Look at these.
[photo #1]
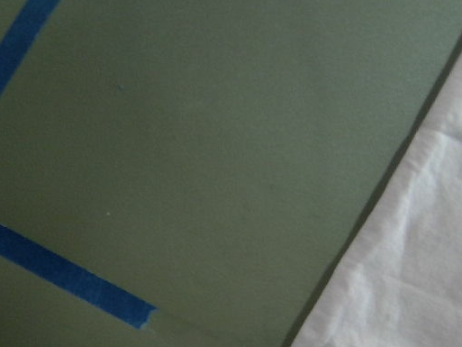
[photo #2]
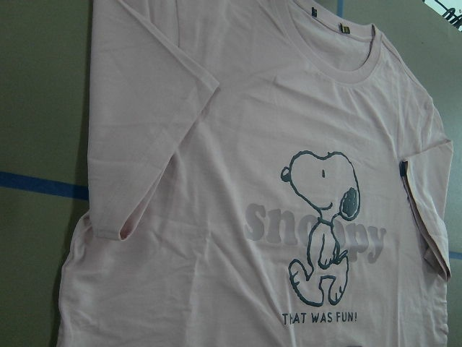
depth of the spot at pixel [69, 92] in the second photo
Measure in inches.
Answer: 10 inches
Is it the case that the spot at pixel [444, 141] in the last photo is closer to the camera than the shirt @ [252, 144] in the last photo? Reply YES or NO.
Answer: NO
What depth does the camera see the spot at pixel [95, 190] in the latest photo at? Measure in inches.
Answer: 10 inches
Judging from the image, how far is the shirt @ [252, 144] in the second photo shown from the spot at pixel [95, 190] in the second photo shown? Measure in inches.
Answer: 6 inches
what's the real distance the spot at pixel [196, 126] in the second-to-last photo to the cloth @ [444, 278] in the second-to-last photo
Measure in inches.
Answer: 4 inches
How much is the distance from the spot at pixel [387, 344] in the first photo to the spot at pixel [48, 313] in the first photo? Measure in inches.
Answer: 5 inches
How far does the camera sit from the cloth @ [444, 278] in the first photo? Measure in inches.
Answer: 6 inches
